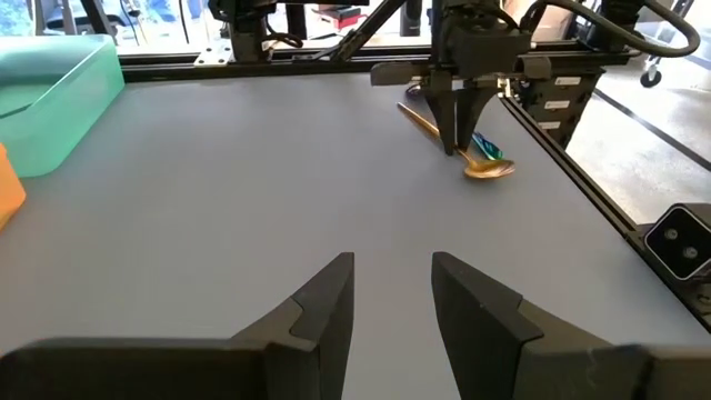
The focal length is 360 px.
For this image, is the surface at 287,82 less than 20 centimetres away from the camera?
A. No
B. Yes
A
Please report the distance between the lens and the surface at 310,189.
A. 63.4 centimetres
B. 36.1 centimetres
B
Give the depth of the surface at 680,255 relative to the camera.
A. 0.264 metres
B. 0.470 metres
A
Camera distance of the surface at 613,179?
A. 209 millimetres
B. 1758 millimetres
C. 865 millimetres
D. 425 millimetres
B
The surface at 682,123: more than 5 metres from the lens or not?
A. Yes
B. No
B
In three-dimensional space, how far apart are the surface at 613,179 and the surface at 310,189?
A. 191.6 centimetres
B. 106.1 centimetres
A
